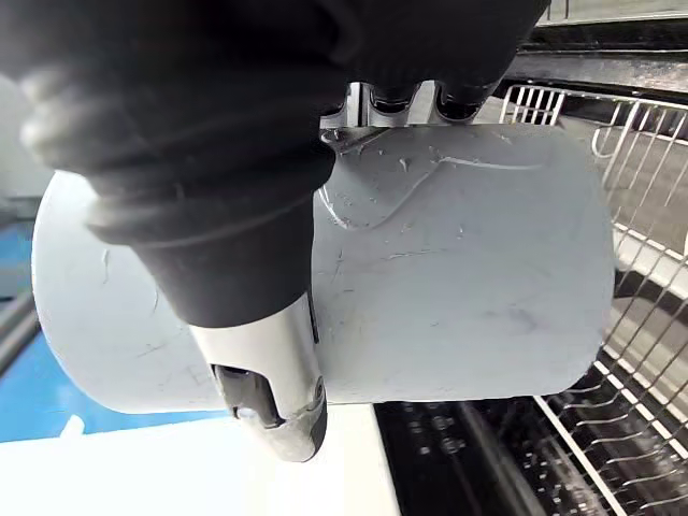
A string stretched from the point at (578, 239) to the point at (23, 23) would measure 11.4 centimeters.
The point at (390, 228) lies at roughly 8.3 centimeters from the camera.
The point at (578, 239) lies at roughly 8.6 centimeters from the camera.
